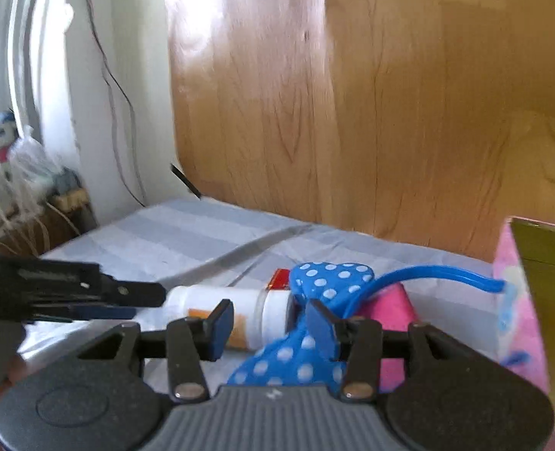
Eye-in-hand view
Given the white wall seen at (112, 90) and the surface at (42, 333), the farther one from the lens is the white wall seen at (112, 90).
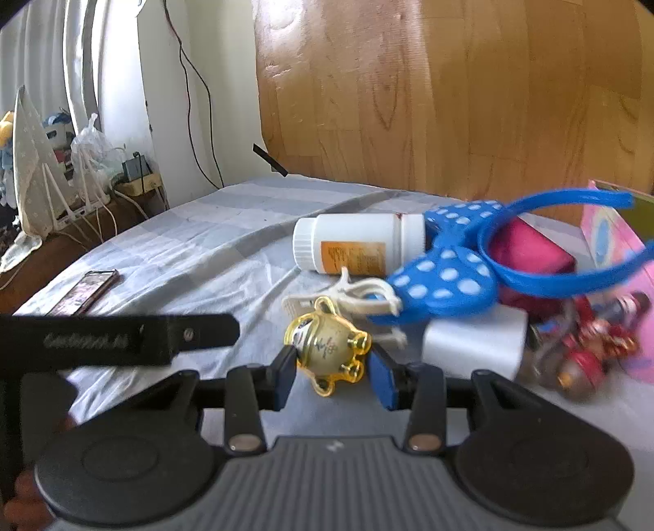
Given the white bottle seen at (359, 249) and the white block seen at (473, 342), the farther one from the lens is the white bottle.
